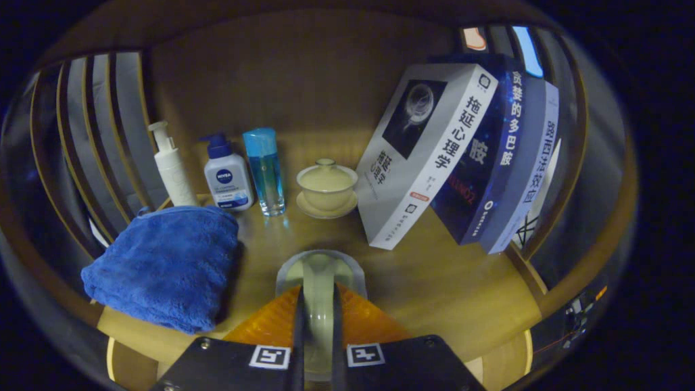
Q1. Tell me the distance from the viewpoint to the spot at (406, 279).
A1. 0.217 metres

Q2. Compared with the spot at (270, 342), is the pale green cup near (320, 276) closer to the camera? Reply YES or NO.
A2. NO

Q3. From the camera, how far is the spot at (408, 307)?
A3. 0.185 metres

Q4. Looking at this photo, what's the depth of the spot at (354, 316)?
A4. 0.098 metres

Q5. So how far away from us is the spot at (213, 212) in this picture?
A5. 0.219 metres

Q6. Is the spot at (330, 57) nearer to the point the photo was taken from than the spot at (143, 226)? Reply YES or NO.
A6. NO

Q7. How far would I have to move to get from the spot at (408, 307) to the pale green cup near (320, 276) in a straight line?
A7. 0.111 metres

